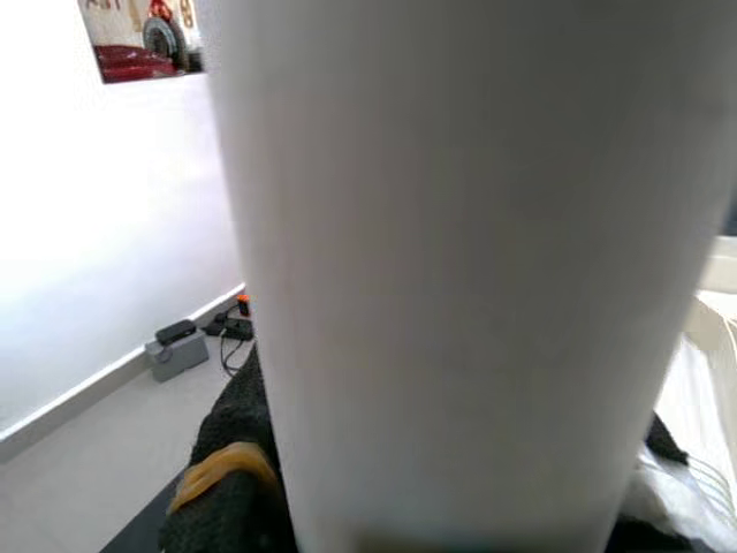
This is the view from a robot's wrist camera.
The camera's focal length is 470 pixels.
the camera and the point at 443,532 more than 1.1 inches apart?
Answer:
yes
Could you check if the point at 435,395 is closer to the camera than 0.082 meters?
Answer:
yes
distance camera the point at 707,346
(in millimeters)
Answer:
about 313 millimeters
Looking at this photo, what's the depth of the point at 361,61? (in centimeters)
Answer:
about 4.3 centimeters
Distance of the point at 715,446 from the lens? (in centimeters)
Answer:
about 23.9 centimeters
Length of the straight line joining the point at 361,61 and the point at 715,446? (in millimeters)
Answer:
about 288 millimeters
